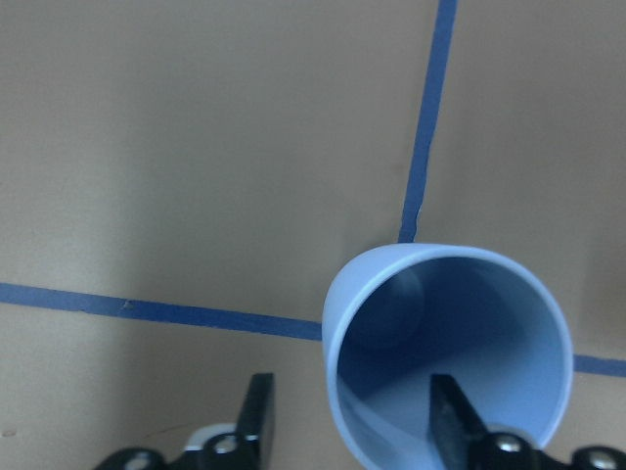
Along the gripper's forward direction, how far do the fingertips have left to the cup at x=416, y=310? 8.7 cm
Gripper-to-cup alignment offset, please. right 4.2 cm; up 0.8 cm
